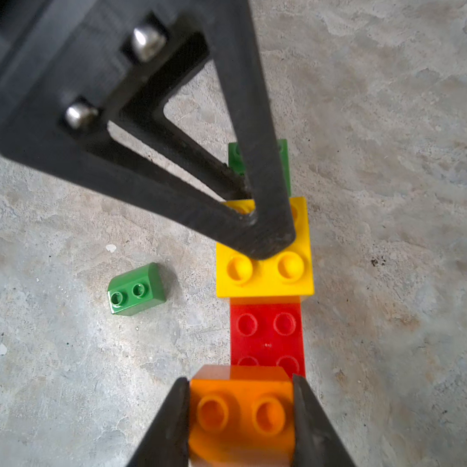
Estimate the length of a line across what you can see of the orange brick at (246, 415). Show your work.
Actual size ≈ 2.8 cm
Opposite edges: (190, 415), (292, 415)
Size in the image = 292 − 190 = 102 px
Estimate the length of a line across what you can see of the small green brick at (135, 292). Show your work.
Actual size ≈ 2.8 cm
Opposite edges: (128, 272), (142, 310)
Size in the image = √((142 − 128)² + (310 − 272)²) = 40 px
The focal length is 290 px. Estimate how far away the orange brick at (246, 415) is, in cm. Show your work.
Distance = focal length × actual size / size in the image = 290 × 2.8 / 102 = 8.0 cm
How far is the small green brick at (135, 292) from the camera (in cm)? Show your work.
Distance = focal length × actual size / size in the image = 290 × 2.8 / 40 = 20.3 cm
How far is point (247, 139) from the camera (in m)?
0.07
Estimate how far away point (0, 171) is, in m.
0.28
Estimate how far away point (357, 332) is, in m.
0.21
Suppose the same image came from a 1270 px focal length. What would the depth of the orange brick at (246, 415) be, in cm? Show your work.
Distance = focal length × actual size / size in the image = 1270 × 2.8 / 102 = 34.9 cm
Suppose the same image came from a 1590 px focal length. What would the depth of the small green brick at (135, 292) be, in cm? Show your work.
Distance = focal length × actual size / size in the image = 1590 × 2.8 / 40 = 111.3 cm
